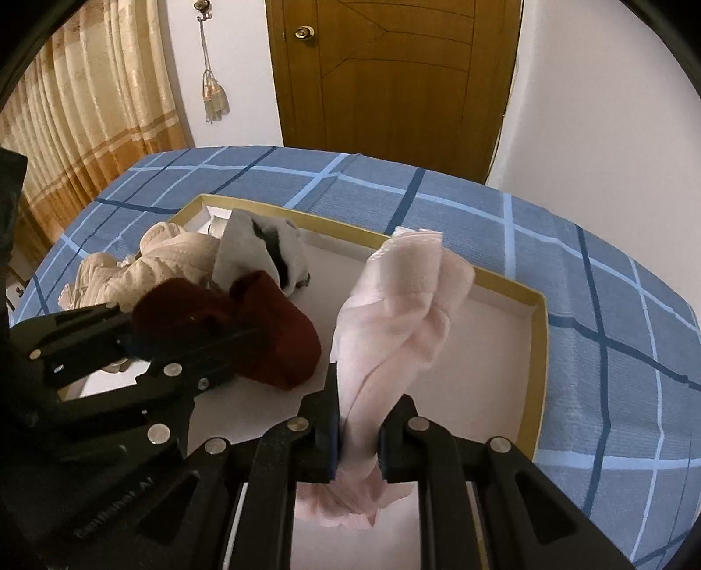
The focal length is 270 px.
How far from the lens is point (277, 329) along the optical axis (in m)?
0.125

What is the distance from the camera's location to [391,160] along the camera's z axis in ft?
3.356

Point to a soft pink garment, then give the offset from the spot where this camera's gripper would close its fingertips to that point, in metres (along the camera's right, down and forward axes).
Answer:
(394, 307), offset (0.012, -0.035, -0.041)

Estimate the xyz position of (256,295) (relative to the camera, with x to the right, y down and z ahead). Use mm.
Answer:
(-45, -3, 119)

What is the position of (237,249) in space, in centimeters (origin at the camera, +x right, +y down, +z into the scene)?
(-5.7, -2.6, 12.1)

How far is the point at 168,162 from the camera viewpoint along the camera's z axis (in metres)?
0.353

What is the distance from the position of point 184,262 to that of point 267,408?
0.099m

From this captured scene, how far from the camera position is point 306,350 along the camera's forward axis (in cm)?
13.6

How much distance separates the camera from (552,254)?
207mm

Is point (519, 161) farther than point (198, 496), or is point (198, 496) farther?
point (519, 161)

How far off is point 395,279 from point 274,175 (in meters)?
0.258

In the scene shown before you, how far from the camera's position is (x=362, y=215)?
232 mm

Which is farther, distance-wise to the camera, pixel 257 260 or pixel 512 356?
pixel 512 356

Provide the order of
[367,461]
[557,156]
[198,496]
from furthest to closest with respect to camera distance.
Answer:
[557,156] → [367,461] → [198,496]

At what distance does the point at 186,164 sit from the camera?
330 millimetres

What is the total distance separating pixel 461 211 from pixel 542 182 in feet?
2.598

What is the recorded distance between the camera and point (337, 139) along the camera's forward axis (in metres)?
0.952

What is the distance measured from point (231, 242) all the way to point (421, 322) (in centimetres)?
9.6
